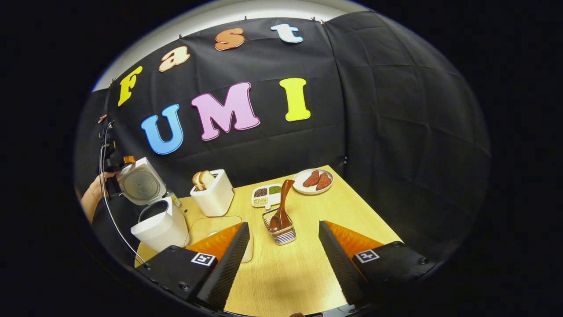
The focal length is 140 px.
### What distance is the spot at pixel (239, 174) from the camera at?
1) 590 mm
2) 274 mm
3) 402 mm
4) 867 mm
4

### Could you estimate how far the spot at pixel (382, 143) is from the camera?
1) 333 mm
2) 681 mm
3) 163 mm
2

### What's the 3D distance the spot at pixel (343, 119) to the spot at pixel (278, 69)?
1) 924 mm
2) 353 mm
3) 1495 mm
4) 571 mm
4

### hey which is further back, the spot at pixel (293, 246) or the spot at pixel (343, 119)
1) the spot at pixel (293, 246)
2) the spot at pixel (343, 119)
2

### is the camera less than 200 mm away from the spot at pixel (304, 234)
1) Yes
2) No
2

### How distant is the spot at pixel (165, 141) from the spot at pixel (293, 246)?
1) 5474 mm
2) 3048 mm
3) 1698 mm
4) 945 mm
4

